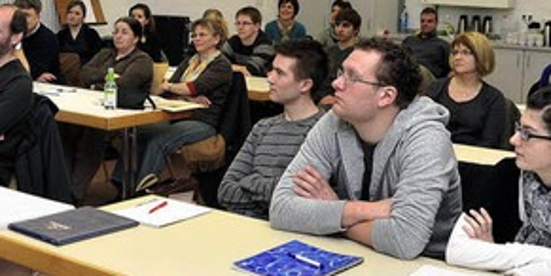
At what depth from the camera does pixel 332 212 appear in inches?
108

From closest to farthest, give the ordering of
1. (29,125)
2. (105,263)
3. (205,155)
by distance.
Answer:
(105,263)
(29,125)
(205,155)

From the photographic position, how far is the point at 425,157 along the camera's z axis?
9.16 ft

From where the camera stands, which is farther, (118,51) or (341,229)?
(118,51)

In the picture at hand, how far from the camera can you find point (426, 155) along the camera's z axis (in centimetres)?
280

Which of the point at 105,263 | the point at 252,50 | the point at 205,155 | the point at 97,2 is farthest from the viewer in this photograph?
the point at 97,2

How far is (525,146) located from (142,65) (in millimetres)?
3884

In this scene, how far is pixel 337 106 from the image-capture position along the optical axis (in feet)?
9.51

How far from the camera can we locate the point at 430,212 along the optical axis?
269 centimetres

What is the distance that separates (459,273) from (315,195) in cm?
52

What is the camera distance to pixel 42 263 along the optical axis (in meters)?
2.60

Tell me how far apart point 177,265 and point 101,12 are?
7708mm

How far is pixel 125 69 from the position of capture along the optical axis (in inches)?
250

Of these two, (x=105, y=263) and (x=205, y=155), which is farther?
(x=205, y=155)

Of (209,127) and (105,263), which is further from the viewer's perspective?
(209,127)

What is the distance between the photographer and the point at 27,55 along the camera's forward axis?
7252 millimetres

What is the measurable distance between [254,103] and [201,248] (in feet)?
14.3

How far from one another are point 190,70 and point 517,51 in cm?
409

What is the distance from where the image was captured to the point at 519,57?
9.59 meters

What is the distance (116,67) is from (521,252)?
4267mm

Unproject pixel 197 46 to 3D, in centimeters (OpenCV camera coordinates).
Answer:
(-49, -58, 659)

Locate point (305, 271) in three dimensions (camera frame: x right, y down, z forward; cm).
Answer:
(7, 32, 246)

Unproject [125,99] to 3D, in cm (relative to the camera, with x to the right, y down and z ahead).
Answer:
(-82, -21, 569)
